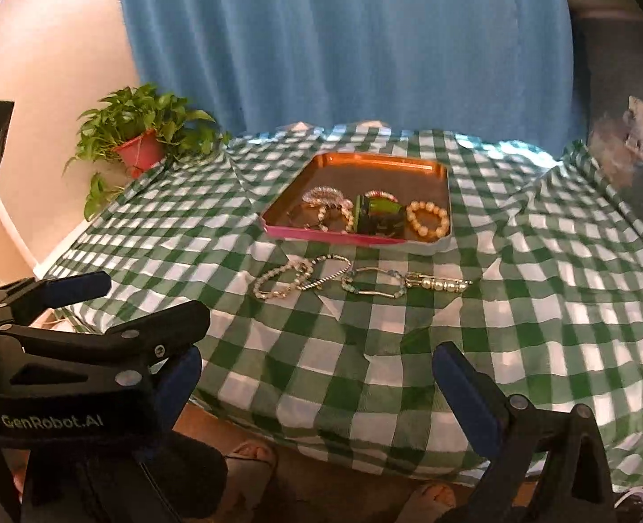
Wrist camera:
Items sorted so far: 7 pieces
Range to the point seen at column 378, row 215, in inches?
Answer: Estimated at 12.4 inches.
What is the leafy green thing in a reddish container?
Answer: It is a potted plant with trailing leaves.
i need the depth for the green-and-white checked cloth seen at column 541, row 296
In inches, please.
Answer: Close to 8.5 inches.
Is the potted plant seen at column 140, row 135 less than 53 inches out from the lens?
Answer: Yes.
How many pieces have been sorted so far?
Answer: 7 pieces
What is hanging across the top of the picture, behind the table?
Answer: It is a plain blue curtain or cloth.
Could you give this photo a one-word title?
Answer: Jewelry
